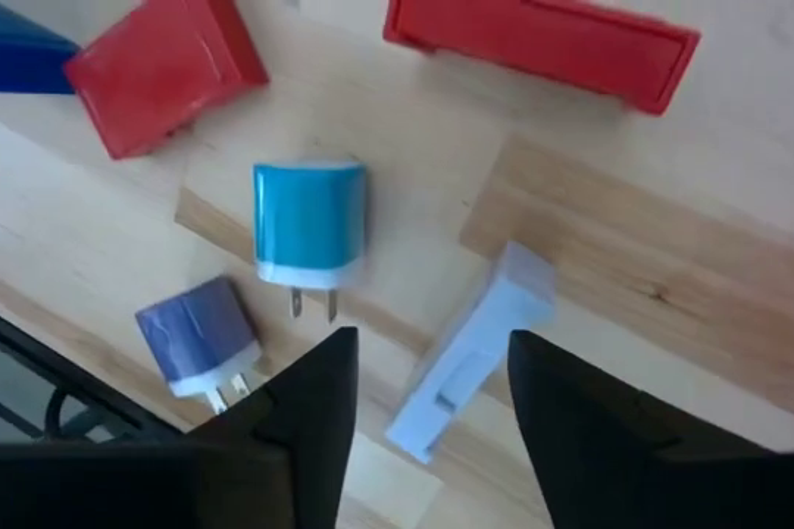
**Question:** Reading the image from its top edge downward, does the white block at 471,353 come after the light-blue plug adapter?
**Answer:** yes

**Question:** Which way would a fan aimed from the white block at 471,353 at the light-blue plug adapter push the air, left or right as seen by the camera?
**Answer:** left

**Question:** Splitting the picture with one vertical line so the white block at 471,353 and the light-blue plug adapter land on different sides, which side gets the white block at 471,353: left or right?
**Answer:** right

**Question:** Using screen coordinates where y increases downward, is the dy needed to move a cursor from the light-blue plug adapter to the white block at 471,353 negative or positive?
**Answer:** positive

